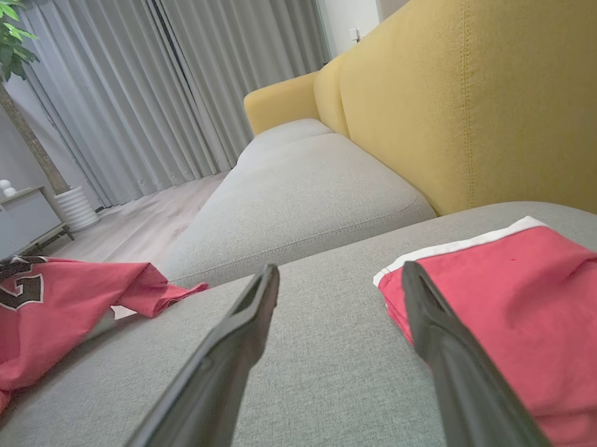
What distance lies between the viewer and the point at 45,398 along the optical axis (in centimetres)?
28.5

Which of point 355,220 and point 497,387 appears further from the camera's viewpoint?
point 355,220

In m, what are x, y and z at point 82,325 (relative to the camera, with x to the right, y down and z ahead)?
(-0.240, 0.114, 0.358)

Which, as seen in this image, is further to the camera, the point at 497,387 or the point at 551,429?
the point at 551,429

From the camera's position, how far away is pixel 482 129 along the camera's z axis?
1.452 feet

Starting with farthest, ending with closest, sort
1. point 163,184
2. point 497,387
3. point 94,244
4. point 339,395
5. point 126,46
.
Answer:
1. point 163,184
2. point 126,46
3. point 94,244
4. point 339,395
5. point 497,387

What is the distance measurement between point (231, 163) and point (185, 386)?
145.55 inches

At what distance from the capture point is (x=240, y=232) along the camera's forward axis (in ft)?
2.00

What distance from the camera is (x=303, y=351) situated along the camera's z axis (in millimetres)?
232

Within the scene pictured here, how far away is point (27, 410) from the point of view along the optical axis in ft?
0.92

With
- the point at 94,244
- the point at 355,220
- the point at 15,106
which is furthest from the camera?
the point at 15,106

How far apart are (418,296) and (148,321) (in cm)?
36.4

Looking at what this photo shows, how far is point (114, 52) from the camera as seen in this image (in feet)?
10.66

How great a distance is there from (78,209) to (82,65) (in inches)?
56.98

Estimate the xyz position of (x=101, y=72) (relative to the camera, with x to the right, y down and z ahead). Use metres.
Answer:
(-1.916, -1.471, 3.301)

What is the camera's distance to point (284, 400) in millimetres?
198

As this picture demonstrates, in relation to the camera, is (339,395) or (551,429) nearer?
(551,429)

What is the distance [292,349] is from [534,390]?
0.16 meters

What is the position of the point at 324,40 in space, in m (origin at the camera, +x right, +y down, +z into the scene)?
(0.276, -1.863, 3.230)

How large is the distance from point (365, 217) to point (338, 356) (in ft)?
1.15

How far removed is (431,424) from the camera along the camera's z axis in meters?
0.15

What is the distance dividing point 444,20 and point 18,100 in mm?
3930

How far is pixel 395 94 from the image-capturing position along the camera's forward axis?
26.31 inches
